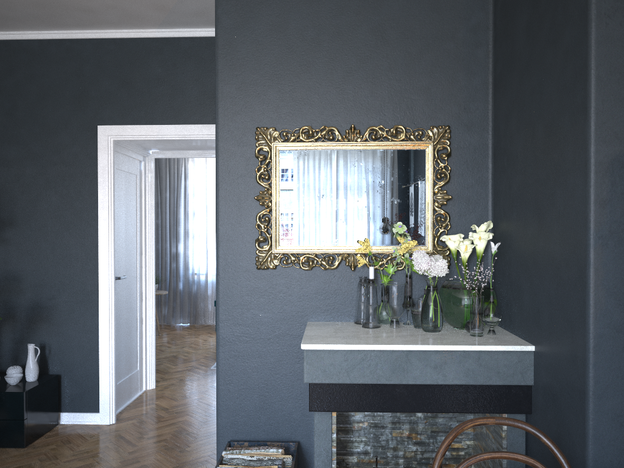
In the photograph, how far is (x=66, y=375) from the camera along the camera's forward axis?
4.17 metres

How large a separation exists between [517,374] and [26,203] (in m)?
3.69

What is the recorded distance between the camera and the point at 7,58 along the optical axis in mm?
4151

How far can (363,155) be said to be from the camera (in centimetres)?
290

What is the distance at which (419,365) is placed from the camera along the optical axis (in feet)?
7.64

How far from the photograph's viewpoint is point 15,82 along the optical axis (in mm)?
4150

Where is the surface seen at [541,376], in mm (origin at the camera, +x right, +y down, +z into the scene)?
(945, 550, 2225)

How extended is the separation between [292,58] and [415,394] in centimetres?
185

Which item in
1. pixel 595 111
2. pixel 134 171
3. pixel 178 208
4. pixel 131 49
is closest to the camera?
pixel 595 111

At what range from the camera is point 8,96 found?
416 centimetres

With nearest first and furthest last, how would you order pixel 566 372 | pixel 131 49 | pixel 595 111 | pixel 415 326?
1. pixel 595 111
2. pixel 566 372
3. pixel 415 326
4. pixel 131 49

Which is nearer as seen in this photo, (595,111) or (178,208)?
(595,111)

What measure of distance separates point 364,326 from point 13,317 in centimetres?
295

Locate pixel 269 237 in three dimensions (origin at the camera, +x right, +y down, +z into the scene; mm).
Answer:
(-228, -25, 2915)

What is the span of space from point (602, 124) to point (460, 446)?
1845mm

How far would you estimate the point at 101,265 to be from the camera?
411 centimetres

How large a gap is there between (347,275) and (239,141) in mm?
940

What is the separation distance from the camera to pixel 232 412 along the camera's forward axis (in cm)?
297

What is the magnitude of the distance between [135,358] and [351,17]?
3453mm

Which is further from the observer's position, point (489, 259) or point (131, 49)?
point (131, 49)

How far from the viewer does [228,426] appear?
2974 millimetres

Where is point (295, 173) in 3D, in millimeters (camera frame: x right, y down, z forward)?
(-87, -371, 2920)

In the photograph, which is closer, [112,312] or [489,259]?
[489,259]
